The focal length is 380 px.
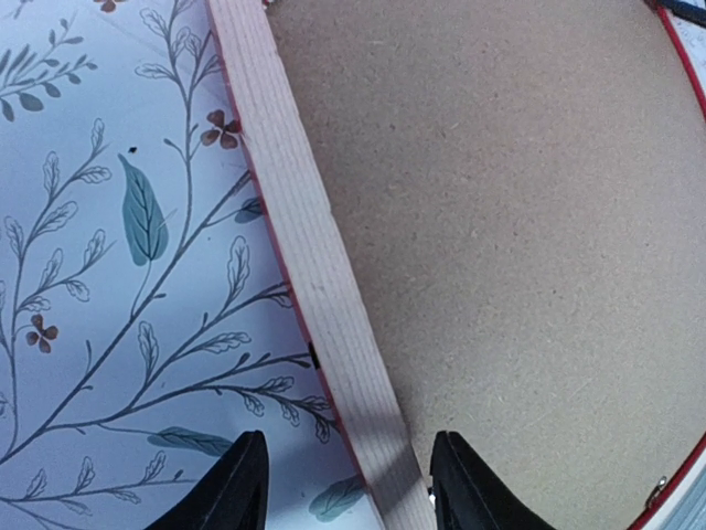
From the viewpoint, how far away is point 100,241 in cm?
9.6

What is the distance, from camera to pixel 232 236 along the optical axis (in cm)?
10.7

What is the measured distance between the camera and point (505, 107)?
0.418ft

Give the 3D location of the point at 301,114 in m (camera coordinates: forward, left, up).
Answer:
(0.109, 0.015, 0.045)

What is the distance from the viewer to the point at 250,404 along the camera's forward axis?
0.10 metres

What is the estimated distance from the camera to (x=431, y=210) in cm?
11.7

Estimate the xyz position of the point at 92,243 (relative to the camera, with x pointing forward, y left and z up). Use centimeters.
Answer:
(9.5, 7.8, 0.5)

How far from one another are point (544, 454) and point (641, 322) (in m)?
0.08

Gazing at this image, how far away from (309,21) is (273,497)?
160 mm

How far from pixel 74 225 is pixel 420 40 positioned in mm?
135

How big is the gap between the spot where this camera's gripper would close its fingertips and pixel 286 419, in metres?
0.02

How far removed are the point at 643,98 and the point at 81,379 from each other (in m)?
0.30

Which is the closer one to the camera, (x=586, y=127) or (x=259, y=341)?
(x=259, y=341)

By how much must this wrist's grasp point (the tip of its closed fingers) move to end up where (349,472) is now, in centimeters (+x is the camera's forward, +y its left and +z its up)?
(1.6, 0.1, -1.7)

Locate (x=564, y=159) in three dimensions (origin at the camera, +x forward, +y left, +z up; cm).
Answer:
(13.3, -8.7, 4.1)

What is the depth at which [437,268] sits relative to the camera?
0.12 metres

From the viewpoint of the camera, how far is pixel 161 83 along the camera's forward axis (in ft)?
0.34

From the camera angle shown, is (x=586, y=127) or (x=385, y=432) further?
(x=586, y=127)

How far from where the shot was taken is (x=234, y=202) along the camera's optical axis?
10.7 centimetres

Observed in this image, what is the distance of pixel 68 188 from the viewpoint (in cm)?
9.4

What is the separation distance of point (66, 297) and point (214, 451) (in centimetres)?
6.5

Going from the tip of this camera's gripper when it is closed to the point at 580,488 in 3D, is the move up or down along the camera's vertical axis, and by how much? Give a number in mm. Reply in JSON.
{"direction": "down", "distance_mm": 53}

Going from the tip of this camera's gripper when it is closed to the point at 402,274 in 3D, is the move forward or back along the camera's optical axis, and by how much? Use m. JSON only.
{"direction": "forward", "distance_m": 0.021}

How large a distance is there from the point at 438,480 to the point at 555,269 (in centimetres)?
8.7

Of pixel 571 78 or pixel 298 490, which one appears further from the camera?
pixel 571 78
